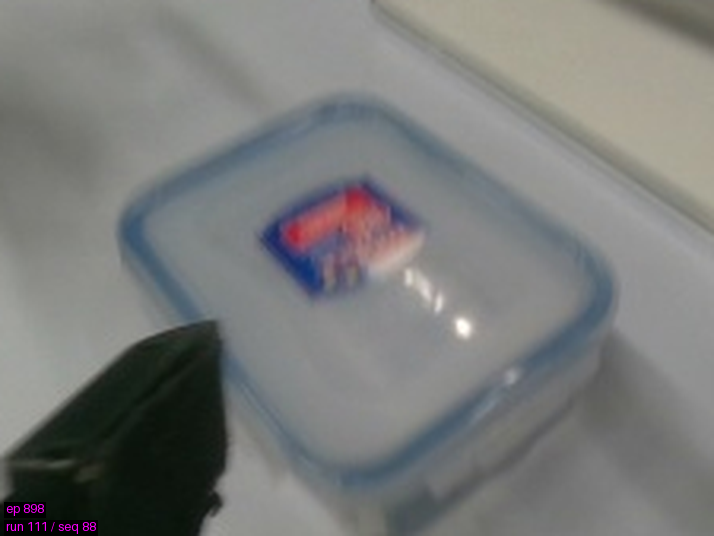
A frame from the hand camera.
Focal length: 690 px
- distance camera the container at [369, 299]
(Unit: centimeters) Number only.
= 16.5
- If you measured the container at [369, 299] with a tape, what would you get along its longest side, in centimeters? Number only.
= 12.4
